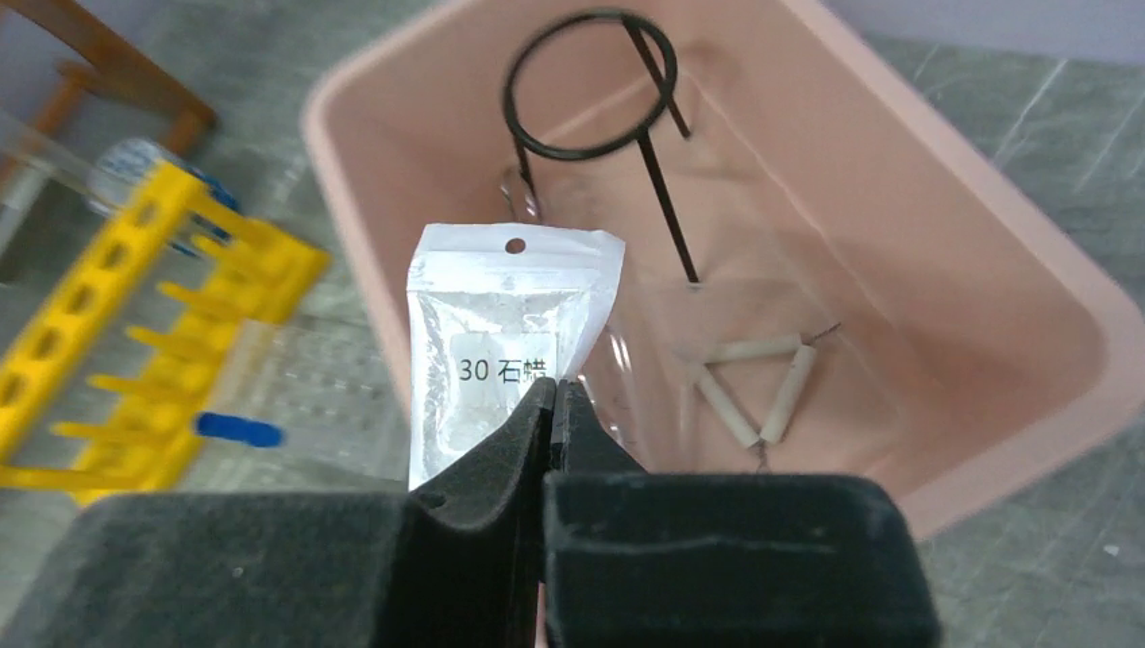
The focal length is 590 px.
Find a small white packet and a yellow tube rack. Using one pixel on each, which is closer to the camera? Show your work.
Small white packet: at (511, 282), depth ≈ 15.6 cm
Yellow tube rack: at (141, 448), depth ≈ 39.9 cm
Compare the depths: 15.6 < 39.9
Closer to the camera: small white packet
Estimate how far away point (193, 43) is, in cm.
56.0
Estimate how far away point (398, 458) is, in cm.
35.7
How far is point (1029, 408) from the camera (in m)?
0.179
